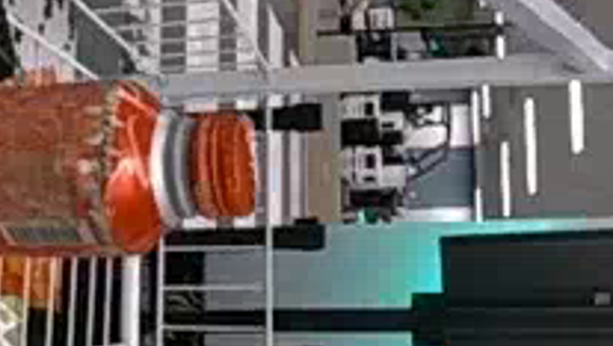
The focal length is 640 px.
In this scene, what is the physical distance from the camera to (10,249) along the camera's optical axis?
225 mm

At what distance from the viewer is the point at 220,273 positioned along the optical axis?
224.5 cm

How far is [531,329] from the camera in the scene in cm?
127.3

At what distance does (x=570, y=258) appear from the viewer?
1.311 metres

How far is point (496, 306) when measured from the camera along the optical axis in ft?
4.158

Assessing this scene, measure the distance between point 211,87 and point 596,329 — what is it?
108.8 centimetres

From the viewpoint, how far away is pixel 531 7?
325mm

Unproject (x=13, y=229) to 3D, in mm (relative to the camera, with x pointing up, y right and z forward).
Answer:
(-19, -102, 215)

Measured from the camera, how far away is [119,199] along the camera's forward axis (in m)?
0.211

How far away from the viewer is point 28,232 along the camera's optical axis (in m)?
0.215

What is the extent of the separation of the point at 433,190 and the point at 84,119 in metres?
8.483

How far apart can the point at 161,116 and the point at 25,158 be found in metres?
0.048

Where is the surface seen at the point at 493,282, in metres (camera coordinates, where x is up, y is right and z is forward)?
(-0.227, 0.381, 1.326)

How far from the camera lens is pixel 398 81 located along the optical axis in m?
0.439

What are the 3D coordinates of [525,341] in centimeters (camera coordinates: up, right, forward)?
(-34.0, 43.8, 128.5)
